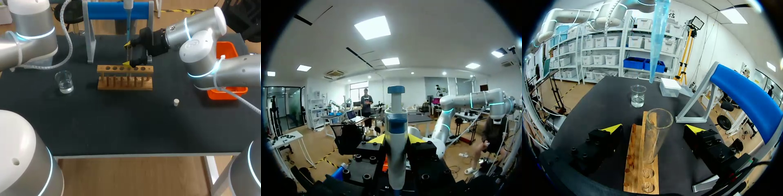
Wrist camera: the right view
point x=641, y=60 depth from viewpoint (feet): 6.6
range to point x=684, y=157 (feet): 0.7
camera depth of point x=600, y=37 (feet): 5.1
